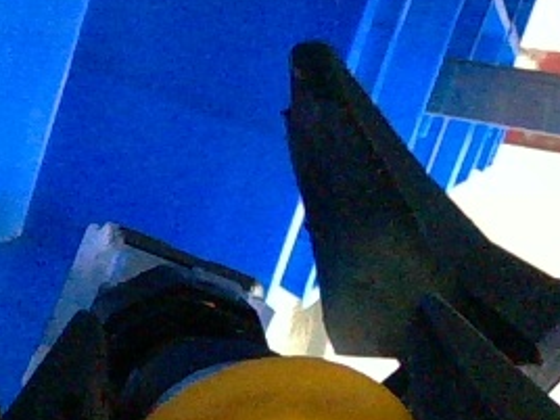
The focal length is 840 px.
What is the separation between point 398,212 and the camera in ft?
0.491

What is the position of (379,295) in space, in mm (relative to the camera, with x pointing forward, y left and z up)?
(159, -18, -15)

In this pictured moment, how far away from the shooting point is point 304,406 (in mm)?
84

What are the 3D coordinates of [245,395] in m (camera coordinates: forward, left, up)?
(0.084, 0.004, -0.018)

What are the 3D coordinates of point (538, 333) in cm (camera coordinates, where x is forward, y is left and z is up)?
(13.6, -3.9, -1.9)

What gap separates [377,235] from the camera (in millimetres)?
155

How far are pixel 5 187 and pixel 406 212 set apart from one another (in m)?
0.362

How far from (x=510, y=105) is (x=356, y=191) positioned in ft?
2.763

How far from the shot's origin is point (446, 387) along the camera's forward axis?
0.324 ft

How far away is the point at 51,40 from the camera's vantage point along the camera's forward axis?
45.4 cm

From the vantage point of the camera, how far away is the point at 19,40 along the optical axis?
1.395 ft

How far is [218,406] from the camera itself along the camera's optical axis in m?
0.084

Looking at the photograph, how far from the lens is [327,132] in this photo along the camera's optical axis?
0.164m

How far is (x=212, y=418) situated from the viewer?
0.272 ft
